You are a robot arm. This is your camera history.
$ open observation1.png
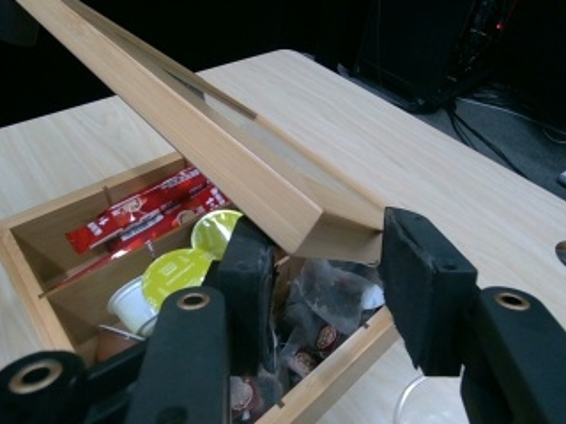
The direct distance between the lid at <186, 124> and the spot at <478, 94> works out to 86.8in.
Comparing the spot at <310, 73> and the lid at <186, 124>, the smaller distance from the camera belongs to the lid at <186, 124>.
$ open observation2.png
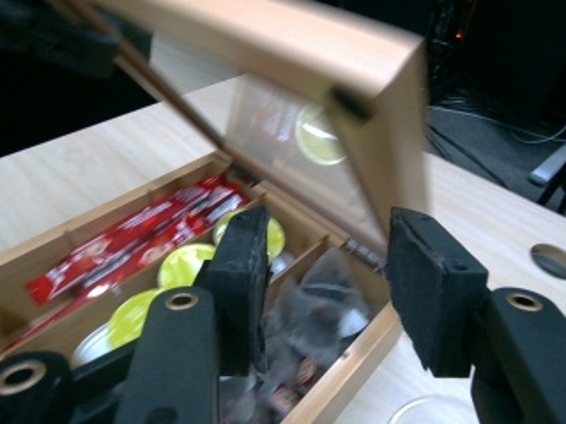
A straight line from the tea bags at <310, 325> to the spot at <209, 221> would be 4.5in long.
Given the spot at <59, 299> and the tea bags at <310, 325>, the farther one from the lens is the spot at <59, 299>.
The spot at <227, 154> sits 13.9in from the camera.
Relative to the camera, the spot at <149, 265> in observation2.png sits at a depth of 10.5in.
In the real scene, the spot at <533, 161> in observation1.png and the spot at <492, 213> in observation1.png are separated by 56.6in, point to point.
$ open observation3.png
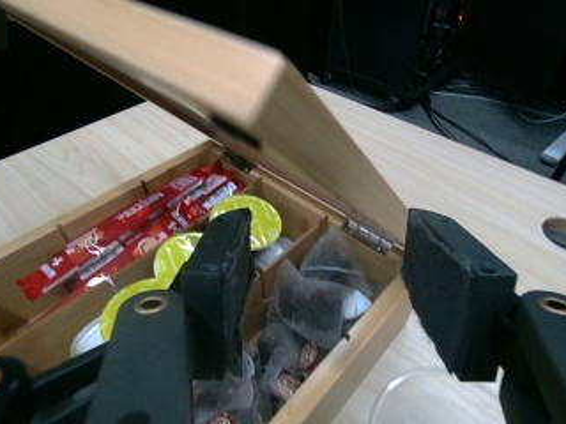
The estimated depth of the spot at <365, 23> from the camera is 63.9in.
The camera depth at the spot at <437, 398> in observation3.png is 7.4in.
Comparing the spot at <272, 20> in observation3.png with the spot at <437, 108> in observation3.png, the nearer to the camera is the spot at <272, 20> in observation3.png.
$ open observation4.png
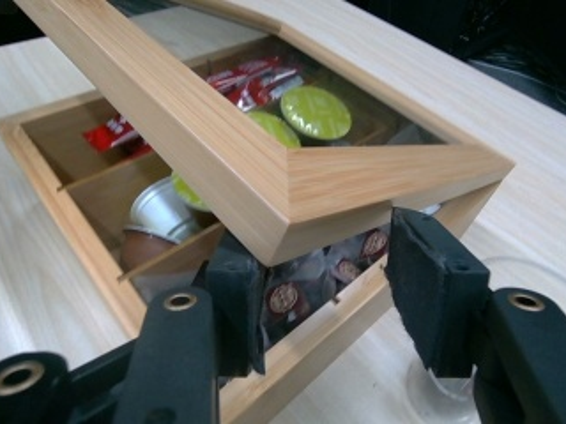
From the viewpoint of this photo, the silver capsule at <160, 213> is 9.1in away.
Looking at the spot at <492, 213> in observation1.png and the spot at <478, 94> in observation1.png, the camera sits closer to the spot at <492, 213> in observation1.png.
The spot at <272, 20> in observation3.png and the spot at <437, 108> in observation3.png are 34.7in apart.
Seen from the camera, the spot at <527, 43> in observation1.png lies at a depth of 64.4in.
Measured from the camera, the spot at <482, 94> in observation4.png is 17.9in away.
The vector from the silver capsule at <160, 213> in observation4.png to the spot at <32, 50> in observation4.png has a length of 13.1in.
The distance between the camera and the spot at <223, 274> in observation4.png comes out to 2.8in.
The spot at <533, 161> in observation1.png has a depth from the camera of 62.4in.
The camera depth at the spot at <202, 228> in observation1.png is 11.0in.
